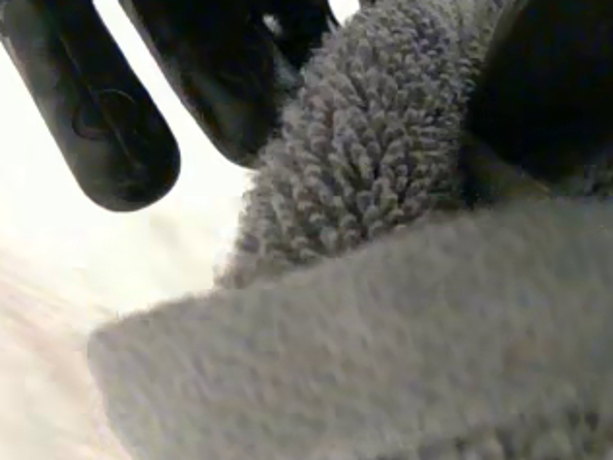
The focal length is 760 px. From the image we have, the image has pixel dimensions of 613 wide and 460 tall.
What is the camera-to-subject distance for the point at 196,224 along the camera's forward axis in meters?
0.629

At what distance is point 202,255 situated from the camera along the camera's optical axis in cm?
62.1

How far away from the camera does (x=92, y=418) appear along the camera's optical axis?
549 millimetres

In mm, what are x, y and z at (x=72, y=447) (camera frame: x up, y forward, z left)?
(-150, 537, 161)

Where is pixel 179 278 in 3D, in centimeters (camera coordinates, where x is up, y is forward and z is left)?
(-3.8, 60.8, 10.0)

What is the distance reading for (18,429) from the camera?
0.528 metres

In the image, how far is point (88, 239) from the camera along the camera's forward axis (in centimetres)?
59.1

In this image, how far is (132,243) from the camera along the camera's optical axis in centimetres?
60.3

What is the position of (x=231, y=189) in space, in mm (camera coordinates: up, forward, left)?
(35, 651, 63)

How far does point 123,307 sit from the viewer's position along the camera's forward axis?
0.584m

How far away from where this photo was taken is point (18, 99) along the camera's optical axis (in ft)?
1.993

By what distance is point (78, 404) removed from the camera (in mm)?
548
